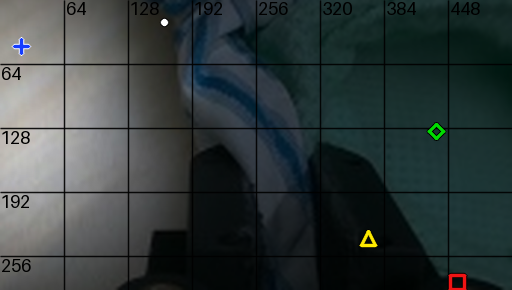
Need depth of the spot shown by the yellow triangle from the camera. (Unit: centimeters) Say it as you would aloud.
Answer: Eight centimetres
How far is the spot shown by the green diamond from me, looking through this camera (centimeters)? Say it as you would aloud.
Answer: Thirteen centimetres
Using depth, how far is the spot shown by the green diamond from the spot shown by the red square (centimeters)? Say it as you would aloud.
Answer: Six centimetres
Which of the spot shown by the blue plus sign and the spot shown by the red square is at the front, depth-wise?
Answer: The spot shown by the red square
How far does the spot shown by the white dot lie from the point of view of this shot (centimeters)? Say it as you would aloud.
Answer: Fifteen centimetres
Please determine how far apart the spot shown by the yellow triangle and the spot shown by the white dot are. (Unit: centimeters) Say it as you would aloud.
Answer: Nine centimetres
